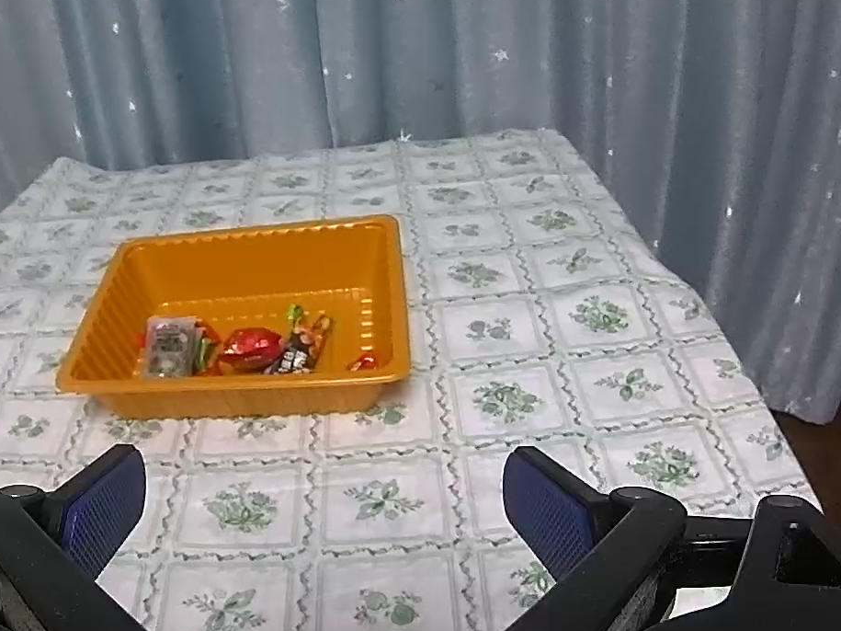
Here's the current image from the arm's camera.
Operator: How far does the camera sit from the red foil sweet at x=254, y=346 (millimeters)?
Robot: 558 millimeters
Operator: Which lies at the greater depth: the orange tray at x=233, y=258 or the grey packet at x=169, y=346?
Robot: the orange tray
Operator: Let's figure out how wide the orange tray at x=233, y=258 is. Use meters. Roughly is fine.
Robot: 0.28 meters
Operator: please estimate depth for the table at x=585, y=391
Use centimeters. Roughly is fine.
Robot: 52 centimeters
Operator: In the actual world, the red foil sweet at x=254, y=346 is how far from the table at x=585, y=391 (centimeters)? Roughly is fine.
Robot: 27 centimeters
